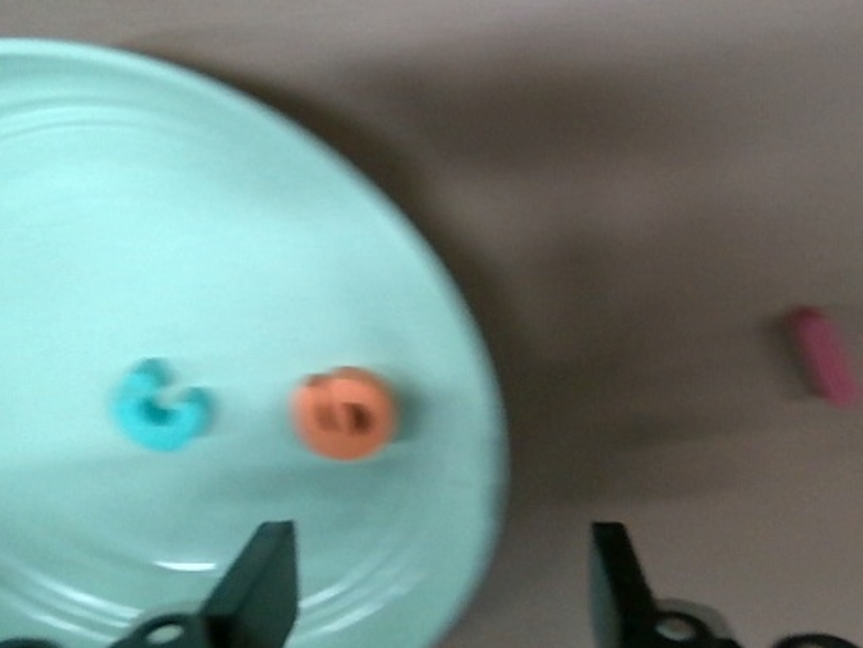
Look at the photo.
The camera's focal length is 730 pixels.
Am I to the right of the pale mint-green plate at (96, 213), meaning I should slide left?

yes

How far should the end effector advance along its axis to be level with the pale mint-green plate? (in inches)

Roughly 0.9 inches.

